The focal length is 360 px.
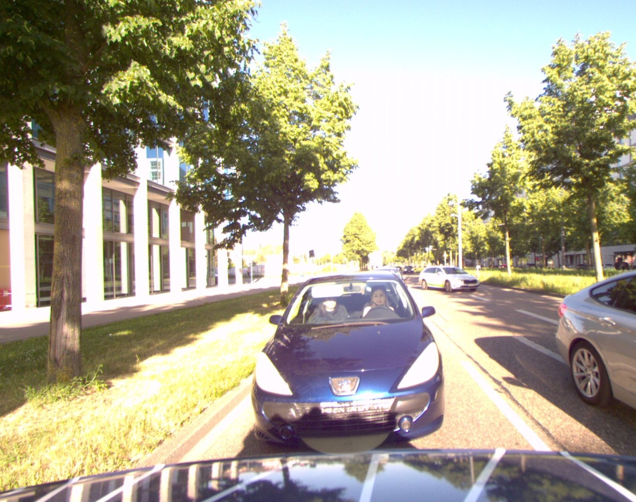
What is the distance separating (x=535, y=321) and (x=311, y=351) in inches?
330

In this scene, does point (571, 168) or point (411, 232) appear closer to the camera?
point (571, 168)

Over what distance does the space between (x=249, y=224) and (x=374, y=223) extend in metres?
49.9

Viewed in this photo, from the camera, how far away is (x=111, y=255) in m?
25.0

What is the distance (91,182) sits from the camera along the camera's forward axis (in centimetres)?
2085

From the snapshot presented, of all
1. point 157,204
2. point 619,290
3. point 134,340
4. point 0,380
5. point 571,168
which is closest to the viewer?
point 619,290

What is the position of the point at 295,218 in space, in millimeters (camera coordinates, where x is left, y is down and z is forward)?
(906, -1550, 18130)

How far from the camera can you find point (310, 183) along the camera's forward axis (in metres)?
13.3

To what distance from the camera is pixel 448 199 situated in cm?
4246

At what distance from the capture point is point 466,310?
1190cm

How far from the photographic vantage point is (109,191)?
25.3 metres

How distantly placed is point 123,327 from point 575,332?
11903 mm

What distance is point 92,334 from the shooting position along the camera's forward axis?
36.2 feet

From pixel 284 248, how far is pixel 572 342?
39.7 ft

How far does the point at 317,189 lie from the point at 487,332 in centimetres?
780

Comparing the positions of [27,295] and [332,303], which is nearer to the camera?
[332,303]

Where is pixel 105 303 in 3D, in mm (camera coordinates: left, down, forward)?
(10309, 2709, 20167)

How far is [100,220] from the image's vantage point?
21.1 m

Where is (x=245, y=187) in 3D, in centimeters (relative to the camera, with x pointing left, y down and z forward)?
(224, -210, 1274)

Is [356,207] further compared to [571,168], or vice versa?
[356,207]

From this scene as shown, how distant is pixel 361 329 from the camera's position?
4.68m

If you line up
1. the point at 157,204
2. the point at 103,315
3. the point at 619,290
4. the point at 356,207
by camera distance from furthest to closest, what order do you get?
the point at 356,207 → the point at 157,204 → the point at 103,315 → the point at 619,290

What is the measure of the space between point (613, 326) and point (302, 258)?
56.0 meters
